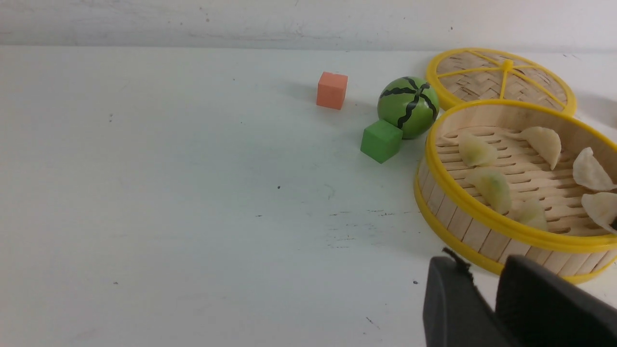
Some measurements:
Of the spot at pixel (x=72, y=251) and the spot at pixel (x=284, y=106), the more remote from the camera is the spot at pixel (x=284, y=106).
The camera sees the spot at pixel (x=98, y=126) at a depth of 54 centimeters.
In camera coordinates, the spot at pixel (x=415, y=156) has a depth of 54 centimeters.
Looking through the camera, the spot at pixel (x=21, y=117) is about 54 centimeters away.
As the crow flies, the spot at pixel (x=98, y=126) to the spot at pixel (x=140, y=24) is 24 centimeters.
